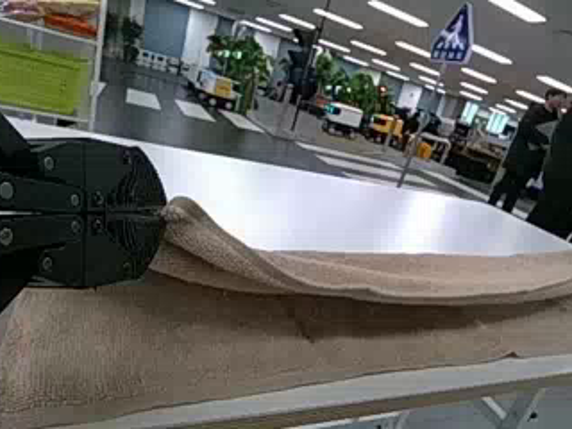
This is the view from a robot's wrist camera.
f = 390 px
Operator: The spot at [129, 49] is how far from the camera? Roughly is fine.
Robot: I'd say 665 centimeters.
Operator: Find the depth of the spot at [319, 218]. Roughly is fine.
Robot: I'd estimate 56 centimeters.
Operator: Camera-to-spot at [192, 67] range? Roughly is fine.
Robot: Close to 693 centimeters.
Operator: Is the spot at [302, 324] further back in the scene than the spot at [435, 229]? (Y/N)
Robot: N
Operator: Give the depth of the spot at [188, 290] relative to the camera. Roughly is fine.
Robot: Approximately 30 centimeters.
